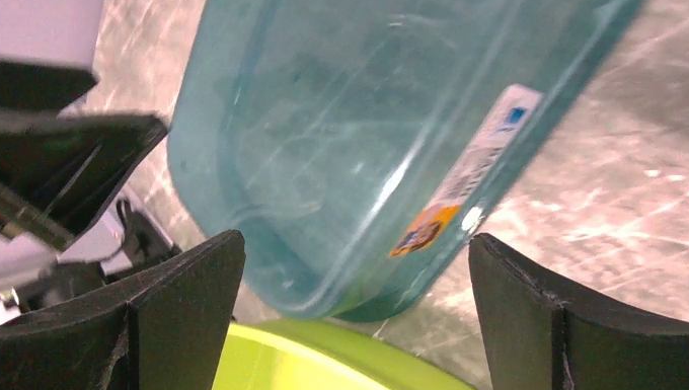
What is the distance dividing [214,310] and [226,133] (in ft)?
1.113

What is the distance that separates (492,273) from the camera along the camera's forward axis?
4.61 inches

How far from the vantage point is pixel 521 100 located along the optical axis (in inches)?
10.36

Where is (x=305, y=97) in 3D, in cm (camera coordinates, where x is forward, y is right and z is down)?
(37.2, -3.2, -8.2)

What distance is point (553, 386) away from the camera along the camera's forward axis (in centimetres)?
7.8

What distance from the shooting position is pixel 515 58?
0.261 m

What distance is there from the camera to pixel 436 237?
316 mm

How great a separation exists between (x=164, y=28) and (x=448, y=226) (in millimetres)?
373

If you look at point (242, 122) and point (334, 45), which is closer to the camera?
point (334, 45)

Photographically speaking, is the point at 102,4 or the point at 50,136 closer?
the point at 50,136

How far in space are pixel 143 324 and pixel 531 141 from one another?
241 millimetres

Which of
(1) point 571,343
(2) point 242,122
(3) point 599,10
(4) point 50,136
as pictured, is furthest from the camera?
(2) point 242,122

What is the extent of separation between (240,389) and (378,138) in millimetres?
274

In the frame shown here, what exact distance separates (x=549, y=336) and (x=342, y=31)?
30.1 centimetres

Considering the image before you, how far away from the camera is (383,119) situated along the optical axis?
327 mm

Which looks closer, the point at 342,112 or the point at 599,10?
the point at 599,10

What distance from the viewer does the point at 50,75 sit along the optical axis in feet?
0.933

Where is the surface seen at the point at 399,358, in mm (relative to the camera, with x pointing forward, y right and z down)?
(327, 42, 121)

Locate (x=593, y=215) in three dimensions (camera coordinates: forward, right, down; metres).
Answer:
(0.250, 0.147, 0.012)

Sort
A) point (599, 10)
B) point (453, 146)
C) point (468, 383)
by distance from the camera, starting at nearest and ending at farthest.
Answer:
point (599, 10), point (453, 146), point (468, 383)

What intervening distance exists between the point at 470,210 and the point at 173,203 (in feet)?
1.192

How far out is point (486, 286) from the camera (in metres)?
0.124

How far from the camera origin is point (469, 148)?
0.287 m
